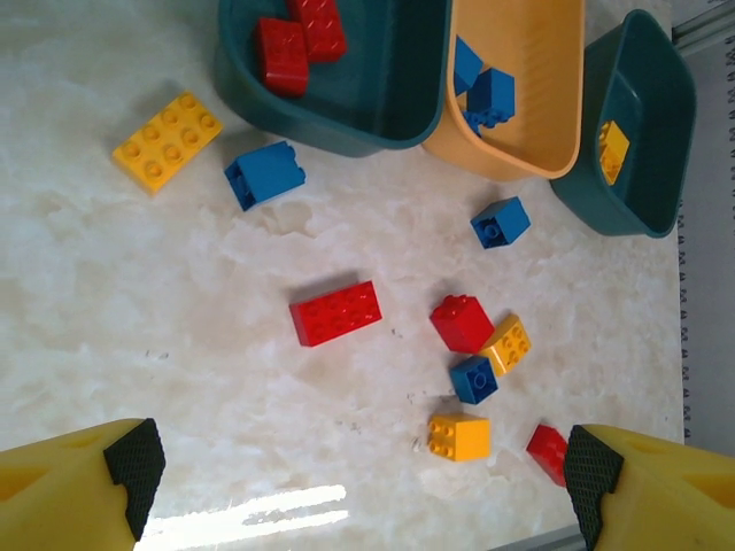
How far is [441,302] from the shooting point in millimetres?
404

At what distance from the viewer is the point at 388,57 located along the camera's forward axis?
1.262 ft

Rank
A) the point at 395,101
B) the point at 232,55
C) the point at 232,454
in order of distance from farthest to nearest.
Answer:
the point at 395,101
the point at 232,454
the point at 232,55

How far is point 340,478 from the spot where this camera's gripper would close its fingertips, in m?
0.274

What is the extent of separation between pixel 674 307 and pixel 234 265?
23.99 inches

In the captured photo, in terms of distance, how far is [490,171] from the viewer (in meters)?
0.413

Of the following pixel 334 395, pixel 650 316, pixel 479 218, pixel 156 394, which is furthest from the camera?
pixel 650 316

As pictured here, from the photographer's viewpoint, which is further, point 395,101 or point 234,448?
point 395,101

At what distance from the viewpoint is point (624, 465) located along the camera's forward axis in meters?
0.075

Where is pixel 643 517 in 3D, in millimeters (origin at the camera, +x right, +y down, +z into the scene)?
(44, 37, 70)

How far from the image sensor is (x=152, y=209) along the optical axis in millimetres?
287

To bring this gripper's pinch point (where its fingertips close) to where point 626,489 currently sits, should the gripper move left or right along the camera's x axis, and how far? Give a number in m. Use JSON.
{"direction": "right", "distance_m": 0.043}

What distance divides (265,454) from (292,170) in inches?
7.73

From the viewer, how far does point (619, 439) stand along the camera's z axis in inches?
3.18

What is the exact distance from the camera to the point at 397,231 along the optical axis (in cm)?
38.6

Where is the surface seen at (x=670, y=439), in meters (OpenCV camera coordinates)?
(0.409, 0.211, 0.588)

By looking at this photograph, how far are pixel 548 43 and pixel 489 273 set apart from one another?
24.8 cm

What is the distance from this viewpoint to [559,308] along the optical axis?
1.608 feet

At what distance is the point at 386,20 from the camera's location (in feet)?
1.281

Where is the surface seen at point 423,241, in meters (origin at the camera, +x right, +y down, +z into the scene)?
(0.056, -0.033, 0.399)

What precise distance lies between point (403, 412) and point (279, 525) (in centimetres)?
12.7

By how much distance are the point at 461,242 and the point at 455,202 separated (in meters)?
0.038

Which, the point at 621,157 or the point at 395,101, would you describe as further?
the point at 621,157

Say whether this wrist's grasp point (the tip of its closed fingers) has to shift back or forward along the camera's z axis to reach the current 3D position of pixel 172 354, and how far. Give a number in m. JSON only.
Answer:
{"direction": "forward", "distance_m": 0.194}

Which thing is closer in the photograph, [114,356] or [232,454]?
[114,356]

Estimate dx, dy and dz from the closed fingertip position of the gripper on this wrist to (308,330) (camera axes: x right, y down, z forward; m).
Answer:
(-0.037, 0.001, 0.223)

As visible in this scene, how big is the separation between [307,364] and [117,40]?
248 mm
